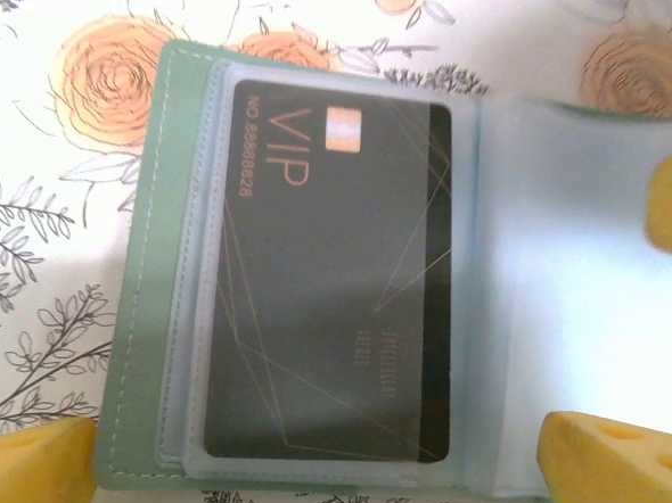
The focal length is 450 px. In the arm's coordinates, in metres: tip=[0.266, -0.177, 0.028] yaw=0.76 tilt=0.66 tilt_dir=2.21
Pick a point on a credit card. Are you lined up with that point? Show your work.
Credit card: pixel (328, 365)
Where the gripper would land if it went straight down: (318, 433)
Offset right in the picture ≈ 0.002 m
Offset up in the picture ≈ 0.015 m
Picture right, in the arm's axes = (cos(yaw), sin(yaw)) = (cos(0.76), sin(0.76)) = (0.725, 0.689)
Picture up, in the arm's axes = (-sin(yaw), cos(yaw)) = (-0.689, 0.725)
Move = offset right × picture right + offset up × picture up = 0.002 × (0.725, 0.689) + 0.015 × (-0.689, 0.725) = (-0.009, 0.012) m
Target = tip + move = (0.266, -0.177) + (-0.009, 0.012) = (0.257, -0.165) m
Distance to move = √((-0.009)² + 0.012²) = 0.015 m
Lined up (within 0.02 m)? 0.015 < 0.02, so yes
